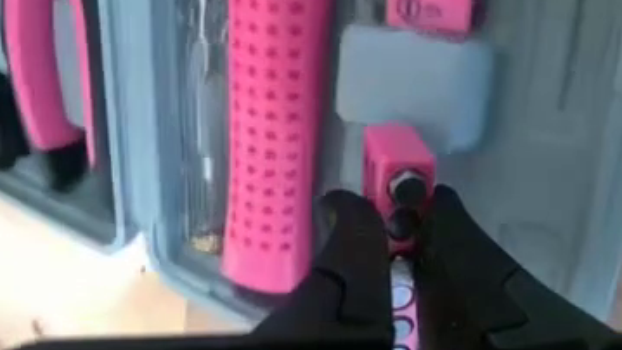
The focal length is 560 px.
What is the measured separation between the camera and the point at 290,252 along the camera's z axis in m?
0.14

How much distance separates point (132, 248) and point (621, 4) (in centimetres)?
18.3

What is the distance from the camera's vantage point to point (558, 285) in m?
0.12

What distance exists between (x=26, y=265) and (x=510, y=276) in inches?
10.32

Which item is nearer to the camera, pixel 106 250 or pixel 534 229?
pixel 534 229

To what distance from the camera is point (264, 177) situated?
5.13 inches

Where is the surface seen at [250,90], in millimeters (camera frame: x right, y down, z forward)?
(-13, -19, 125)

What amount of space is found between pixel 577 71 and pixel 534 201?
0.03 m

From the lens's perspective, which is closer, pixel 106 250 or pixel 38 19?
pixel 38 19

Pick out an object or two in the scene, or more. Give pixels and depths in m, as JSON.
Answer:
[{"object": "pink handle", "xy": [276, 66], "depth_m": 0.122}]

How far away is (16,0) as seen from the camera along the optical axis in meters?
0.18

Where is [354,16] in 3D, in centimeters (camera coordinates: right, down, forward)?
(1.0, -3.5, 12.3)

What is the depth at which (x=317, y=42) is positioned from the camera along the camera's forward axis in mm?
122

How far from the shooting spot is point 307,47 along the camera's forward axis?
0.397 feet

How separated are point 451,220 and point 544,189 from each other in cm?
3.7

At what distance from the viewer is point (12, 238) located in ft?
0.91

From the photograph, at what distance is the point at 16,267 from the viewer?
0.28 metres

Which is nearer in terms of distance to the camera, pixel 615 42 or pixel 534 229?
pixel 615 42
